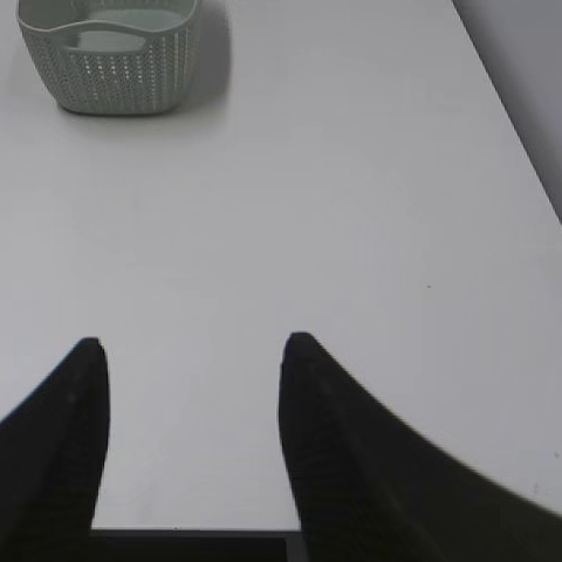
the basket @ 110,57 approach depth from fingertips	15.1 inches
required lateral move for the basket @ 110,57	left
